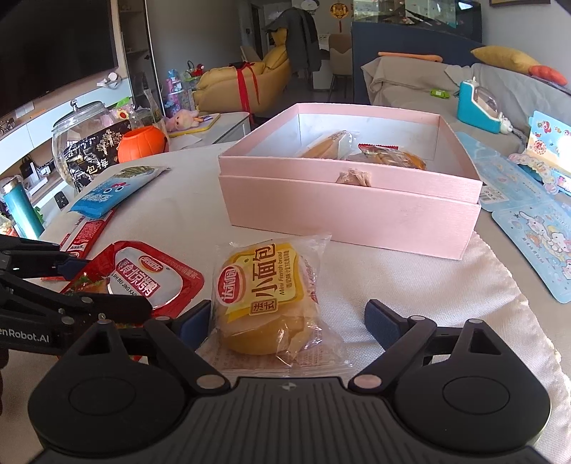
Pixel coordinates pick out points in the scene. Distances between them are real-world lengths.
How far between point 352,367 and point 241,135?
1.06 m

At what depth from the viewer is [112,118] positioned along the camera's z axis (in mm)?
635

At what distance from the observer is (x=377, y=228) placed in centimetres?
18.5

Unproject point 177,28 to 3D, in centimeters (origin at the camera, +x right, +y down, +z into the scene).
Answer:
(-145.1, -272.8, 236.4)

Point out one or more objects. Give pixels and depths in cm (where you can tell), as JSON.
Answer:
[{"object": "yellow label", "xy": [268, 300], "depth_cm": 12.4}, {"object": "red pouch", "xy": [150, 275], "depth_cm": 17.5}, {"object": "pink cardboard box", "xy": [357, 211], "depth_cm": 18.2}, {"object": "orange pumpkin-shaped container", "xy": [142, 143], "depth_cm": 58.8}, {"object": "glass jar", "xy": [80, 132]}]

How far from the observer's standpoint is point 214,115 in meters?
1.08

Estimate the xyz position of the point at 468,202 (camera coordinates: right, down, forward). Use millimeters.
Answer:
(117, -25, 145)

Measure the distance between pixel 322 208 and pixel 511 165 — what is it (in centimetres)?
59.7

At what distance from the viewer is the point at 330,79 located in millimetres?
3372

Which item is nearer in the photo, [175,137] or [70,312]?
[70,312]

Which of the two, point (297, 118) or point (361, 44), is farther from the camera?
point (361, 44)

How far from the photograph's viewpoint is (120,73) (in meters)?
1.70

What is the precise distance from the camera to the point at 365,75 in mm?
1481

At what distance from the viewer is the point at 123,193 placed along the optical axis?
0.922 ft

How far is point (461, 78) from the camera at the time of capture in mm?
1145

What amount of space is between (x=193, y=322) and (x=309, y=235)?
4.86 inches

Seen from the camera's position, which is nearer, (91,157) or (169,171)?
(169,171)

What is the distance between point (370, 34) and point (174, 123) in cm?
137.6
